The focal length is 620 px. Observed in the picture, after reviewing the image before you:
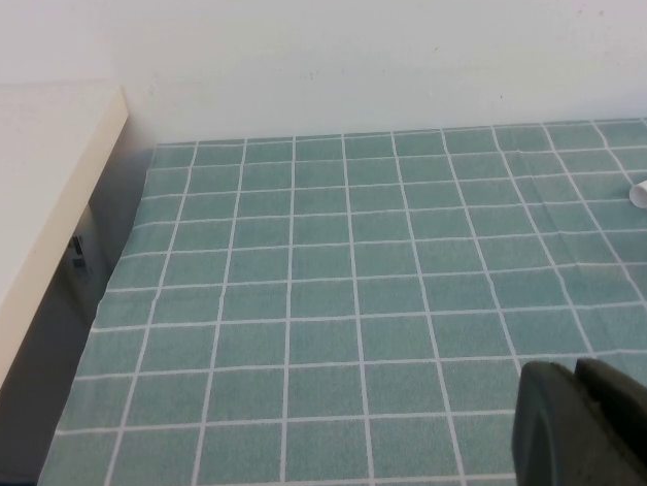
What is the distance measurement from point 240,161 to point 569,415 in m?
0.514

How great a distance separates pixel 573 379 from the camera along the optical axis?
0.104 metres

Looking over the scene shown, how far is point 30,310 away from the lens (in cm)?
38.8

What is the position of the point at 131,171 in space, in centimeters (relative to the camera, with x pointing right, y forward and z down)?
(-19.3, 63.5, -7.2)

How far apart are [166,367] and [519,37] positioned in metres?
0.414

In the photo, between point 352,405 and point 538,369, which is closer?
point 538,369

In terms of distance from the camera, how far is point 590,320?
0.411 metres

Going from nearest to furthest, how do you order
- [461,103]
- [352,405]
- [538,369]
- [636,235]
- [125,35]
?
[538,369]
[352,405]
[636,235]
[125,35]
[461,103]

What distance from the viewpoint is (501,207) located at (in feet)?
1.674

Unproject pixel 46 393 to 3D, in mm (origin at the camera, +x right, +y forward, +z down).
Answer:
(-222, 508, 121)

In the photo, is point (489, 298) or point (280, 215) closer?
point (489, 298)

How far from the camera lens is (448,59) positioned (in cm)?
57.4

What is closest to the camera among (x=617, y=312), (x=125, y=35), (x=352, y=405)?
(x=352, y=405)

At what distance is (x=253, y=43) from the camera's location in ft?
1.830

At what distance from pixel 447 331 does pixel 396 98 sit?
0.270 m

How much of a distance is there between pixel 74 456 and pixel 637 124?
0.556 metres

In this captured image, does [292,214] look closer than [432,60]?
Yes

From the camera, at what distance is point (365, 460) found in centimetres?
33.9

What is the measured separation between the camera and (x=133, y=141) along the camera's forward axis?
0.615 meters

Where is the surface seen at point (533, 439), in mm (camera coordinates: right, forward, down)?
(35, 105, 33)

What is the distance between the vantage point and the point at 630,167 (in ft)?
1.792

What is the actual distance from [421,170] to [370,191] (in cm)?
5.6

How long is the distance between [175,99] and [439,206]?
0.870 feet
